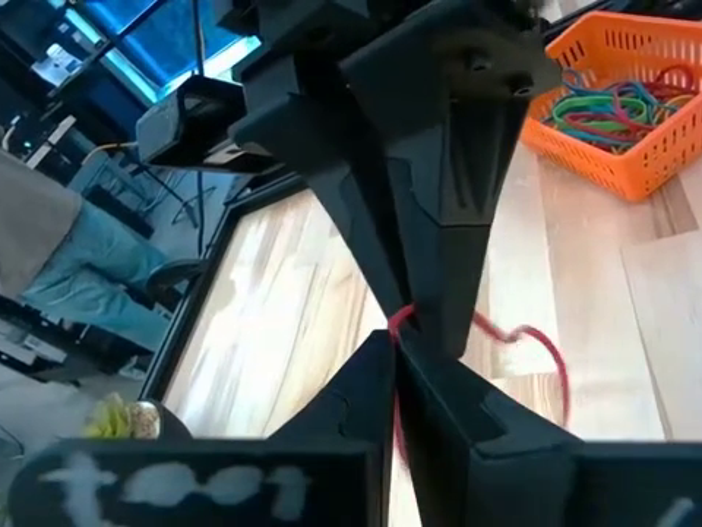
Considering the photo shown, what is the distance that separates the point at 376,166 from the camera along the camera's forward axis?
5.07 inches

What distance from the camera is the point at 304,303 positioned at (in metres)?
0.459

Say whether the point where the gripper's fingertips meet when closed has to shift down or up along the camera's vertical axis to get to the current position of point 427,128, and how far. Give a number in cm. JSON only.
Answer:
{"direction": "up", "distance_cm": 5.1}

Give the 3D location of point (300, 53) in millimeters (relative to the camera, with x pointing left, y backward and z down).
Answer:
(13, -123, -54)

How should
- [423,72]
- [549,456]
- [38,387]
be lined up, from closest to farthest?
[549,456], [423,72], [38,387]

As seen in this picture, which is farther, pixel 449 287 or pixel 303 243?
pixel 303 243

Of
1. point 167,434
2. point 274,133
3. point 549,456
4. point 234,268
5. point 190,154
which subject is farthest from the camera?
point 234,268

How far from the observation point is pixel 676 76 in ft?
1.098

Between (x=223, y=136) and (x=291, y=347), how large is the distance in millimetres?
286

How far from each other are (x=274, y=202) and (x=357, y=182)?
0.527 m

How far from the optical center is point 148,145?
0.155 metres

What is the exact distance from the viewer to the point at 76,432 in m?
2.327

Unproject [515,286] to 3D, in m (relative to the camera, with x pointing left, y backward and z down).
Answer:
(-0.115, -0.330, 0.016)

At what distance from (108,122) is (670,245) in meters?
4.401

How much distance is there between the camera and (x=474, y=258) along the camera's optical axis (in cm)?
12.1

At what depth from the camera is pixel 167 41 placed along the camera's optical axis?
3941mm

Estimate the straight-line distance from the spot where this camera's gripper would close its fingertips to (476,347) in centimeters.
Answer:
22.4

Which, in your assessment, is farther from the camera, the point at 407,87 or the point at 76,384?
the point at 76,384

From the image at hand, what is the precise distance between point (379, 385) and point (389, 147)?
6.0 centimetres

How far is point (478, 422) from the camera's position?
0.211 ft

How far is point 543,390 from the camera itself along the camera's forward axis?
0.274 m

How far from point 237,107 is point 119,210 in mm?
3596

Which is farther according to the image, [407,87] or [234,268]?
[234,268]

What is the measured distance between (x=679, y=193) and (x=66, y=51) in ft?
14.646

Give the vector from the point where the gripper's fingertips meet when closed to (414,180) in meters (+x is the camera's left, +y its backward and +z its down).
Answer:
(-0.004, -0.002, -0.040)

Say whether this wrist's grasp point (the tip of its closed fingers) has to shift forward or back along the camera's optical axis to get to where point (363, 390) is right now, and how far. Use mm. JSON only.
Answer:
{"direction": "back", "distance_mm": 35}

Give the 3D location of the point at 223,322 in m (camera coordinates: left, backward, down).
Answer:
(0.141, -0.525, 0.066)
